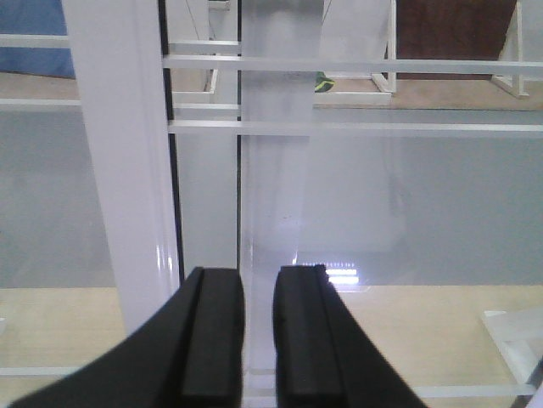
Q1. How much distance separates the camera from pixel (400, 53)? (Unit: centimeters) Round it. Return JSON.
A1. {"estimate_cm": 38}

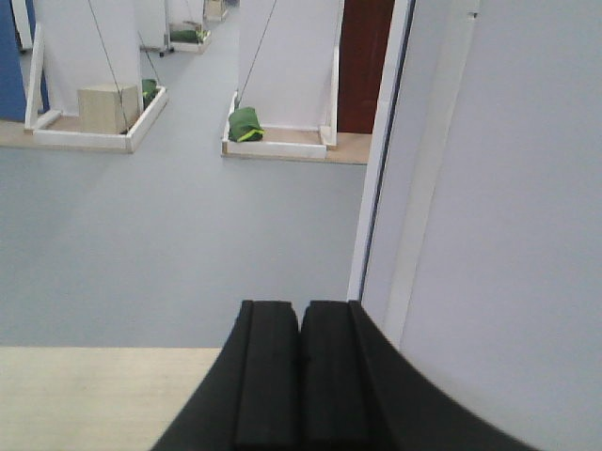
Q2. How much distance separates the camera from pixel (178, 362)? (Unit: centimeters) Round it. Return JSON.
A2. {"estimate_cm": 129}

